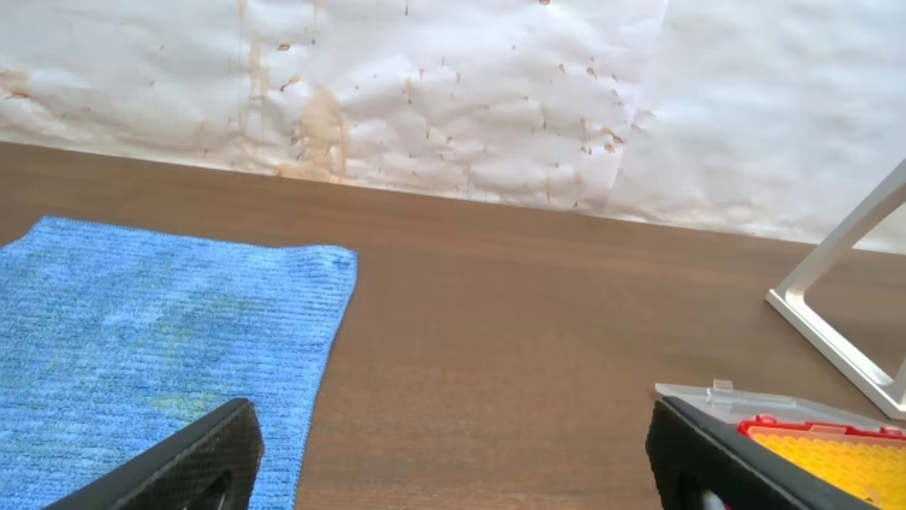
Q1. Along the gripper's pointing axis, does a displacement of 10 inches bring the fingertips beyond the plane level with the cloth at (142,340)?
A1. Yes

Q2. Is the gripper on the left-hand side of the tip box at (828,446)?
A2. Yes

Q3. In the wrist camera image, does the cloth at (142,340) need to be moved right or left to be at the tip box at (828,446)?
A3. Right

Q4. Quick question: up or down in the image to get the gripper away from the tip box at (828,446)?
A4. Up

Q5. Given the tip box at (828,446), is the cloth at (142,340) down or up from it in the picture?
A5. Up

